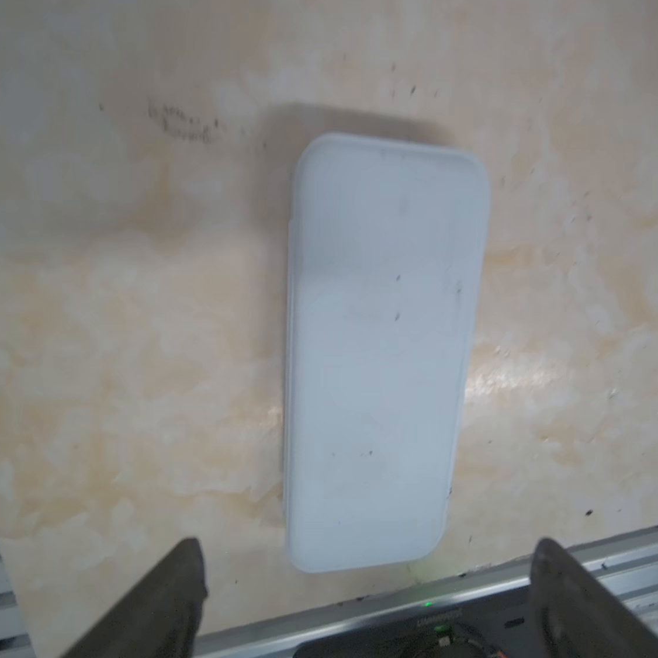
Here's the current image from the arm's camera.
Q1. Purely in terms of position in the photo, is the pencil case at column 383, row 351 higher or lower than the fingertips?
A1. higher

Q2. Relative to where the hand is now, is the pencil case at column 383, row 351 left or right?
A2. right

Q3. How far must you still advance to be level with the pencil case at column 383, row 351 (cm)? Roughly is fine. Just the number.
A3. 10

